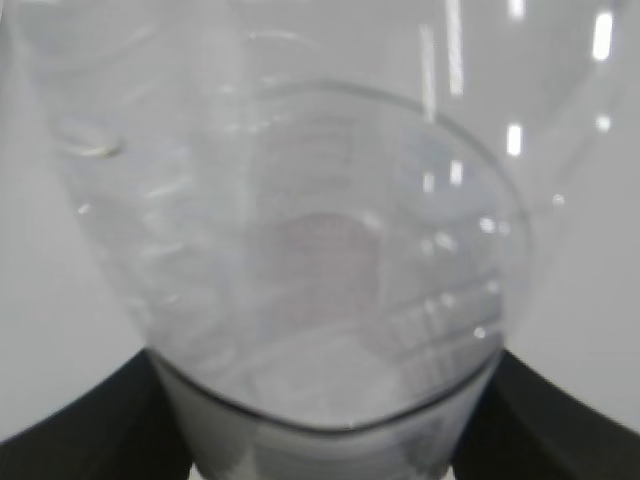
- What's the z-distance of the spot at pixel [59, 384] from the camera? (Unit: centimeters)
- 31.6cm.
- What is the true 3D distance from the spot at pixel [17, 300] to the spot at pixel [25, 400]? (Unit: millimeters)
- 65mm.
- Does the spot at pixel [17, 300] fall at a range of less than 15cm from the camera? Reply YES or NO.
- NO.
